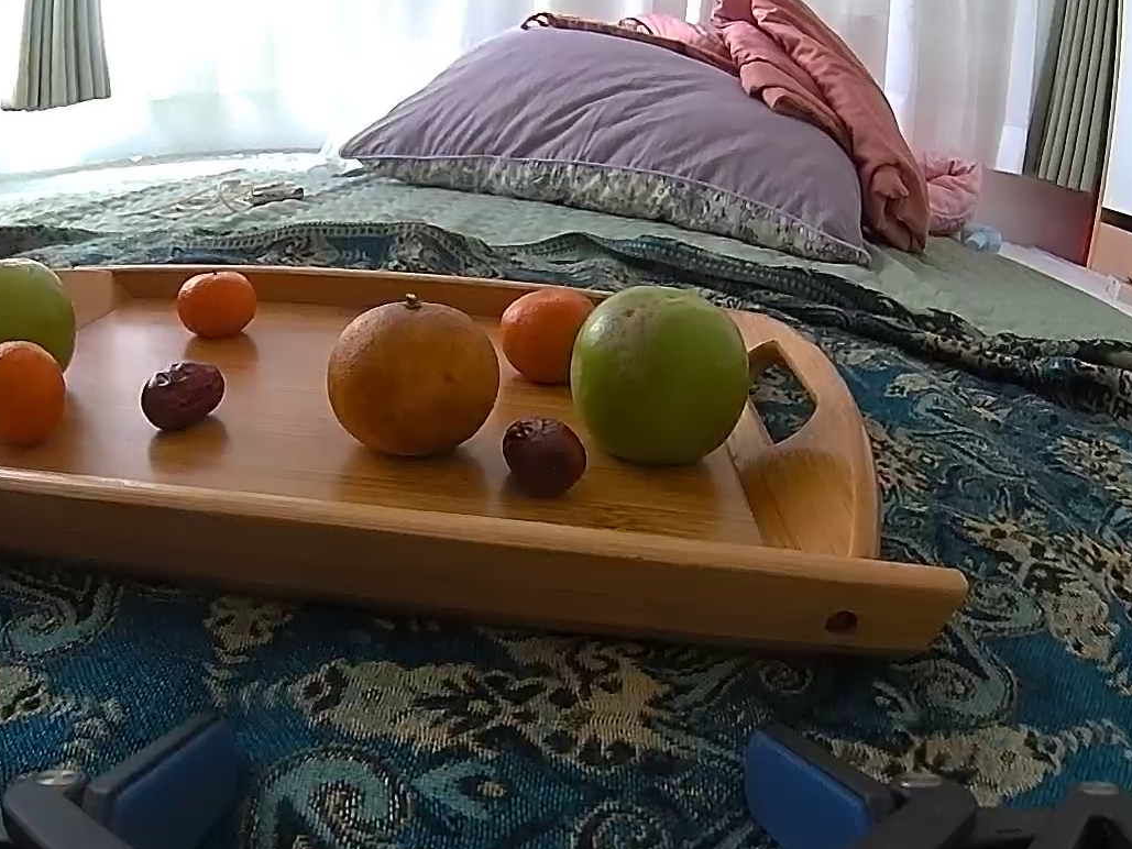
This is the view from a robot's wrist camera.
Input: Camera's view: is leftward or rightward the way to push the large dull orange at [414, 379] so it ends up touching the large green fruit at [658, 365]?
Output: rightward
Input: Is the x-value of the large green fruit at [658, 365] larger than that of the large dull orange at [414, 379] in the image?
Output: yes
